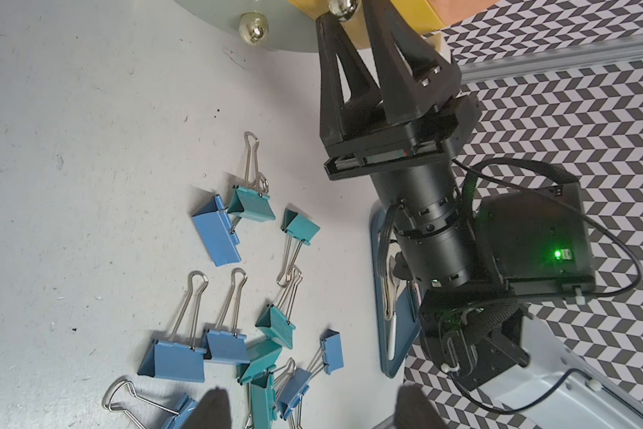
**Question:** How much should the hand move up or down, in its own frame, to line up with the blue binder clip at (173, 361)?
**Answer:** 15.1 cm down

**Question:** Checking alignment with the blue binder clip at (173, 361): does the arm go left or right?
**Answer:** left

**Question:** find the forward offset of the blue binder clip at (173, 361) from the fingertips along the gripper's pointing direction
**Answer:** 13.3 cm

